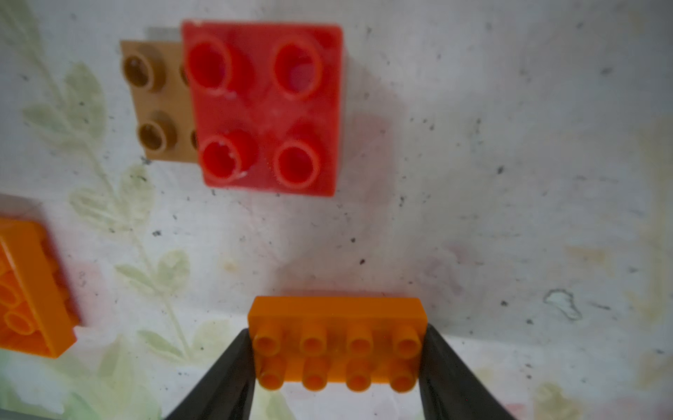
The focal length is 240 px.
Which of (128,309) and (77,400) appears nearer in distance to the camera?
(128,309)

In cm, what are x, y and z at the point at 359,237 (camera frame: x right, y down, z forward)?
(1.0, 1.1, 9.0)

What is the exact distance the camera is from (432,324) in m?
0.091

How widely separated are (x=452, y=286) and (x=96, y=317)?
0.564 feet

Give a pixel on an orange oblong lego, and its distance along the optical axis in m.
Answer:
(337, 327), 0.084 m

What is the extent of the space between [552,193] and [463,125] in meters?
0.037

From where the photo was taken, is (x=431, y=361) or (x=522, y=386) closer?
(x=431, y=361)

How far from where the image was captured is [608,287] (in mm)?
87

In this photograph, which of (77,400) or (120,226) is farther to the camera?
(77,400)

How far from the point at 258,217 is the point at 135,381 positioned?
0.133 metres

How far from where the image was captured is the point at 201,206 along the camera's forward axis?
3.61 inches

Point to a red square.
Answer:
(265, 105)

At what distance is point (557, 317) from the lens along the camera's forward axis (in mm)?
94

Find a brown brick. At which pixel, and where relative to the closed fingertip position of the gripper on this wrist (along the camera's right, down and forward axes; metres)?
[153, 102], offset (-0.054, -0.079, -0.025)

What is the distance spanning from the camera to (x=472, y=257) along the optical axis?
0.088 m

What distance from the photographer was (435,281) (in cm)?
9.4

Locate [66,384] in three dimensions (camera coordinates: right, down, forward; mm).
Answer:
(-163, 102, 144)

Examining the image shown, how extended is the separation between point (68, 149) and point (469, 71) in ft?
0.465

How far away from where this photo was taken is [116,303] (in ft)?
0.378

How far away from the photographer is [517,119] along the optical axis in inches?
2.79
